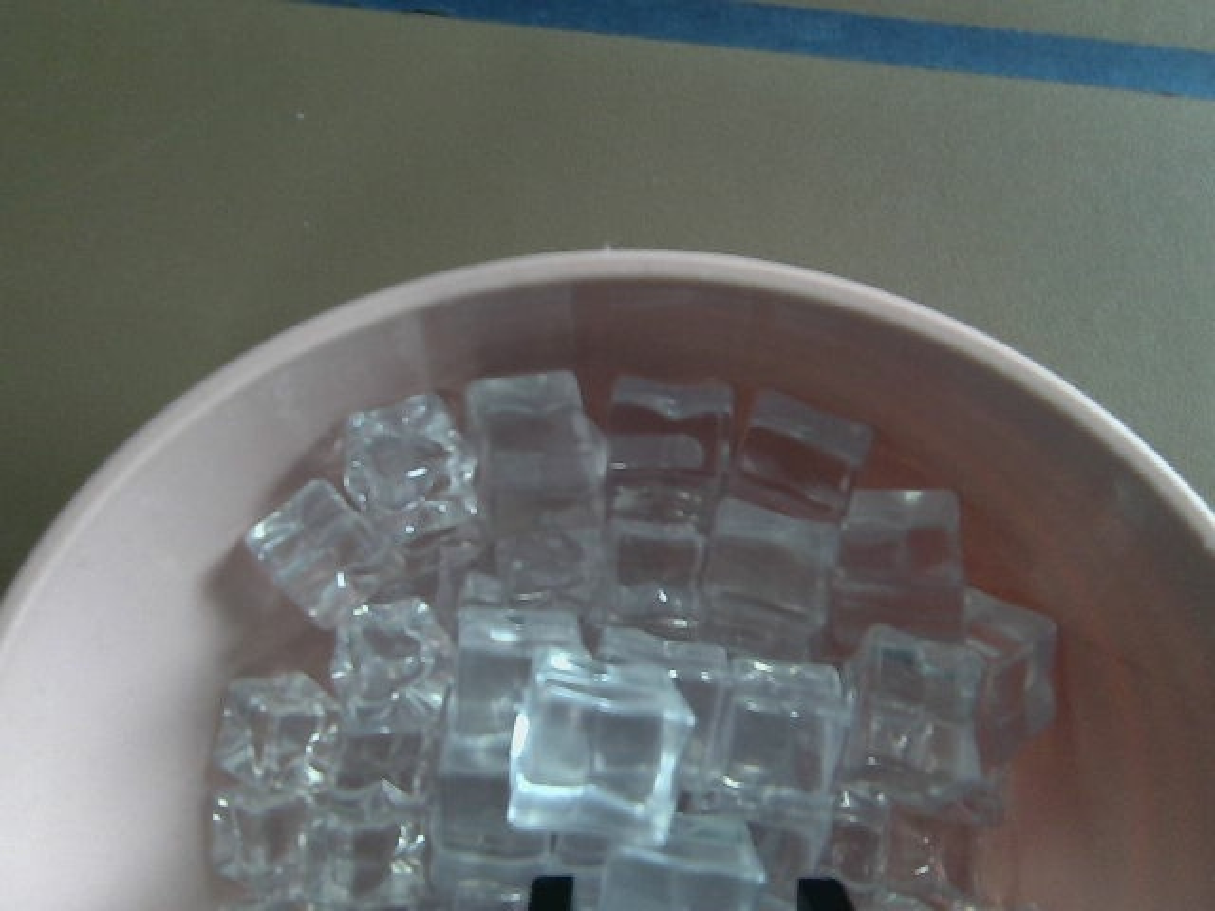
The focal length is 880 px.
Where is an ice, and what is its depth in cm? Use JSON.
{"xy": [600, 729], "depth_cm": 14.5}
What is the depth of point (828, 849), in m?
0.168
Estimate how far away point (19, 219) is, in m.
0.213
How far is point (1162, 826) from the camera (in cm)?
14.7
